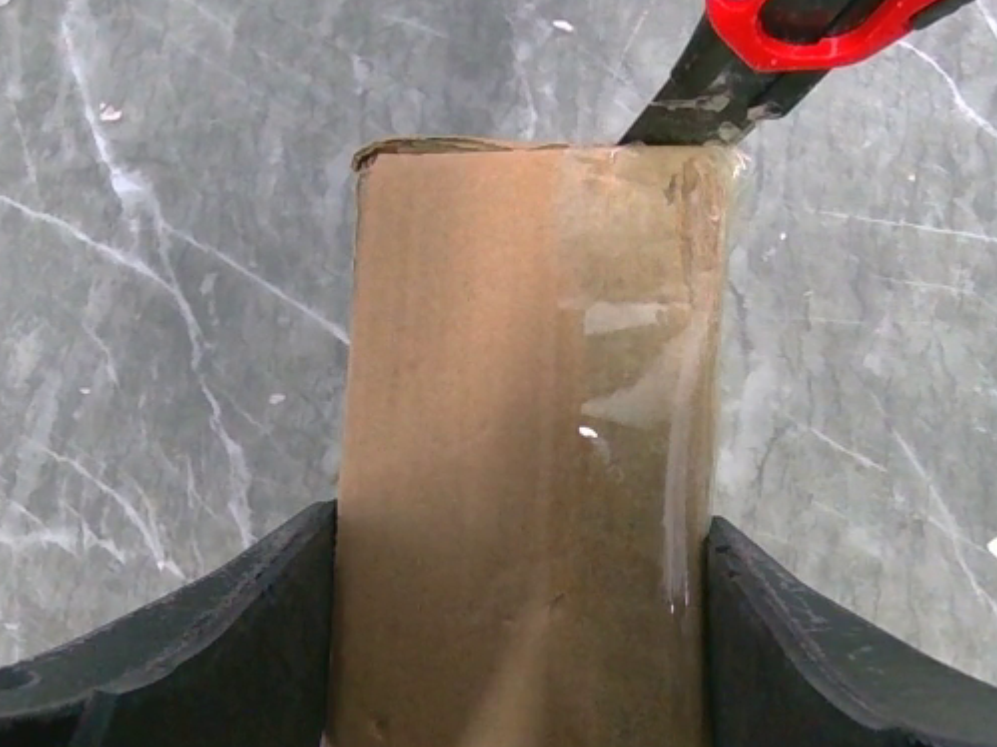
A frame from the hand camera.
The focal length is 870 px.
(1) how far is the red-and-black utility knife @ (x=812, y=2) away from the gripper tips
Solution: 0.09 metres
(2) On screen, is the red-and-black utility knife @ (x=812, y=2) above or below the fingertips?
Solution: above
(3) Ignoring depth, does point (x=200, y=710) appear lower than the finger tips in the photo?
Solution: yes
